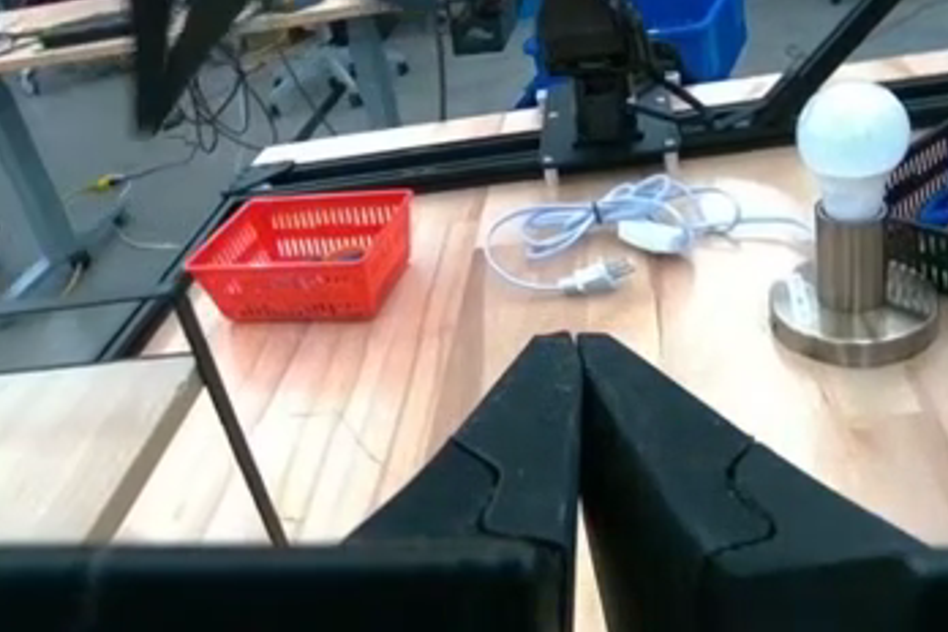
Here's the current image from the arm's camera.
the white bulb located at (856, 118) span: 77mm
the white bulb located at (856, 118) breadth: 54mm
